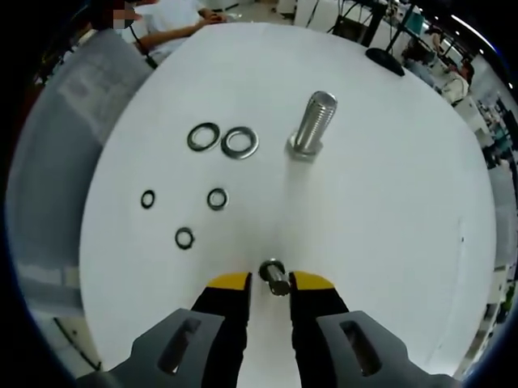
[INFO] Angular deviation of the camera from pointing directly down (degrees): 16 degrees
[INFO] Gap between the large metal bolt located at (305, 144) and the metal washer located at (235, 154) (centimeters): 2.7 centimeters
